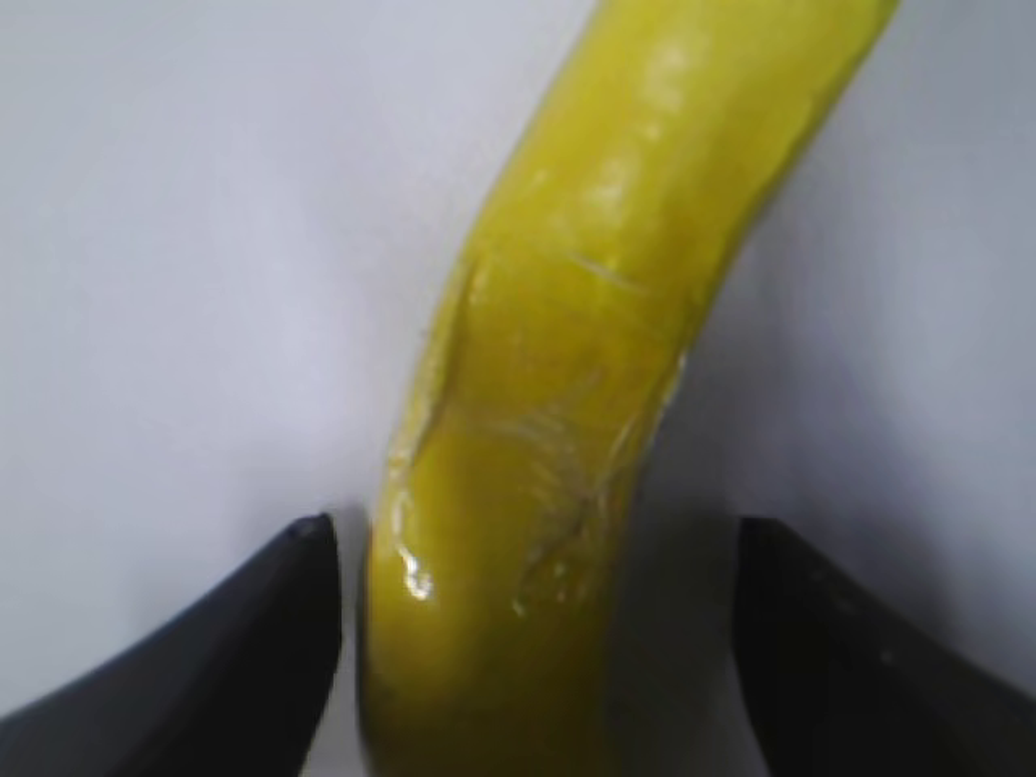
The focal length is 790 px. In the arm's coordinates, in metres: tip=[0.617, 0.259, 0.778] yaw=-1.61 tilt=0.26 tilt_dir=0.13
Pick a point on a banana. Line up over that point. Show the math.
Banana: pixel (567, 421)
Where the gripper would land: (537, 580)
Offset right in the picture ≈ 0.004 m
Offset up in the picture ≈ 0.028 m
Picture right, in the arm's axes = (cos(yaw), sin(yaw)) = (cos(-1.61), sin(-1.61)) = (-0.039, -0.999)
Picture up, in the arm's axes = (-sin(yaw), cos(yaw)) = (0.999, -0.039)
Move = offset right × picture right + offset up × picture up = 0.004 × (-0.039, -0.999) + 0.028 × (0.999, -0.039) = (0.028, -0.005) m
Target = tip + move = (0.617, 0.259) + (0.028, -0.005) = (0.645, 0.254) m
Length of the move = √(0.028² + (-0.005)²) = 0.028 m
Already lined up (within 0.02 m)? 0.028 ≥ 0.02, so no
